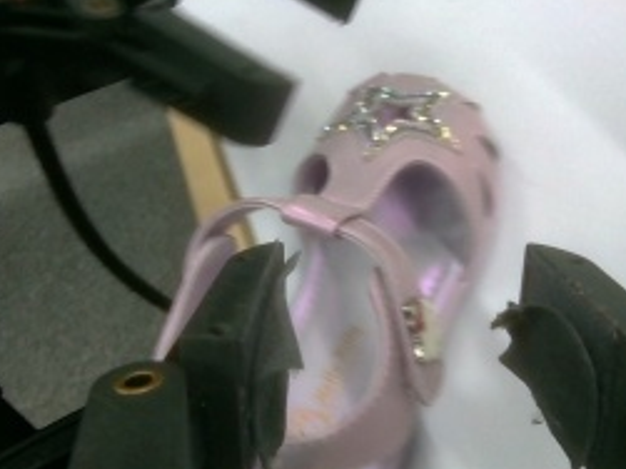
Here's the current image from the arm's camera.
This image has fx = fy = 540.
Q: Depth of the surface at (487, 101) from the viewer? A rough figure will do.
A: Close to 25 cm.
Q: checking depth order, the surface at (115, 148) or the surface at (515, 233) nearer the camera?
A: The surface at (515, 233) is nearer the lens.
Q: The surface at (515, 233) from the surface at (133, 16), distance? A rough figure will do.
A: roughly 15 cm
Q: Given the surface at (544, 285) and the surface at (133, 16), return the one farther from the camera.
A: The more distant is the surface at (133, 16).
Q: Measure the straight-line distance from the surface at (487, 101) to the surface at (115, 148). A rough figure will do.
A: About 128 cm apart.
